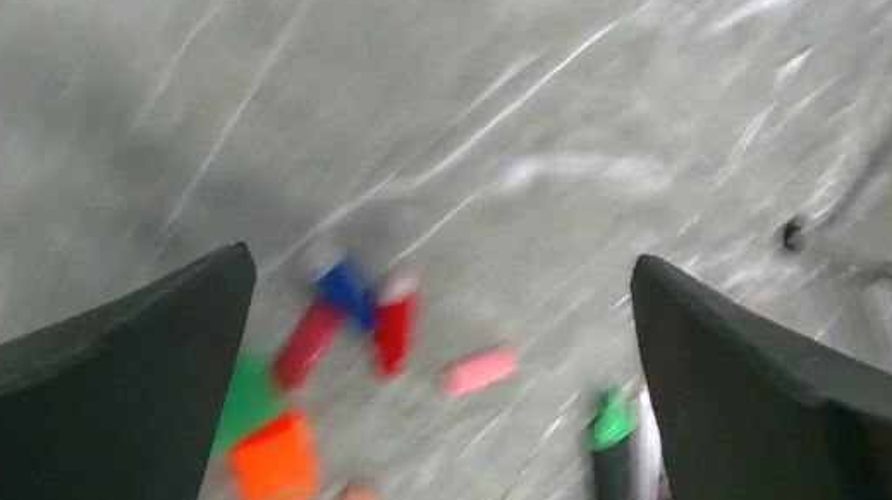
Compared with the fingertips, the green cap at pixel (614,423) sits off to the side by 3.1 inches to the right.
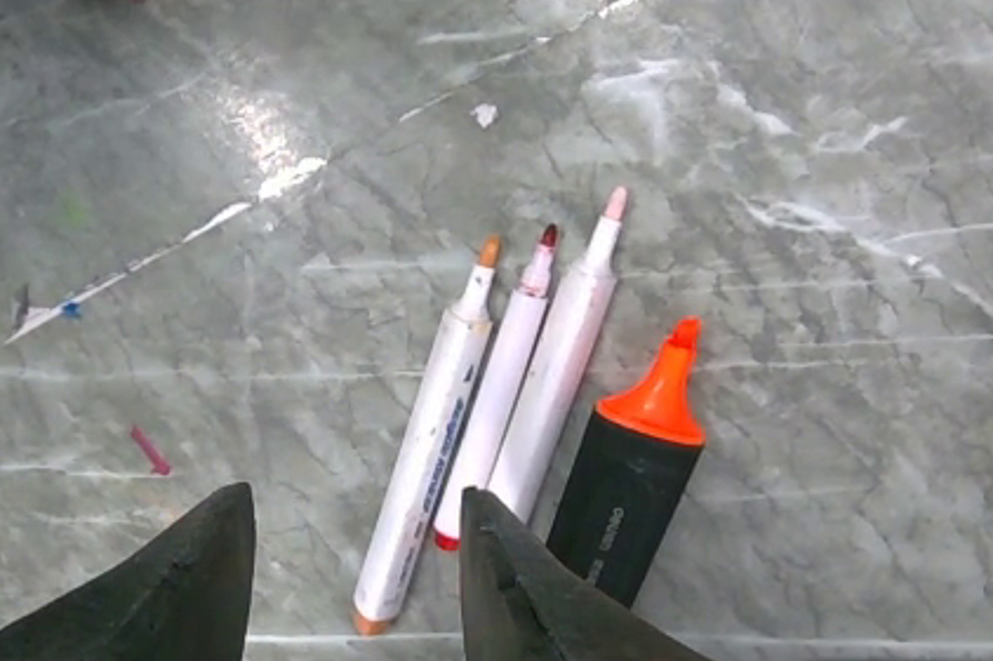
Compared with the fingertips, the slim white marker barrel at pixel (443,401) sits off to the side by 0.8 inches to the right.
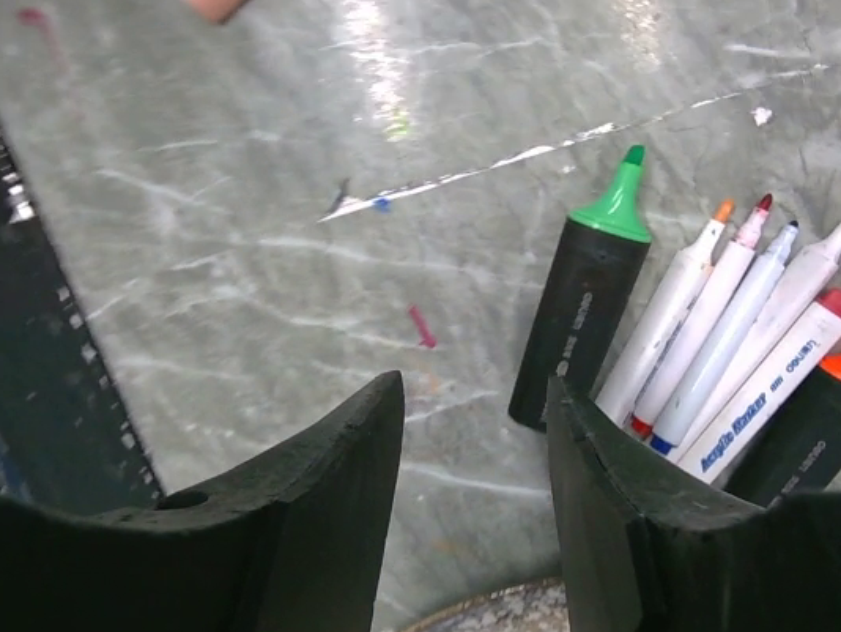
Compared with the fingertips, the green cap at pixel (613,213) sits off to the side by 1.6 inches to the right.
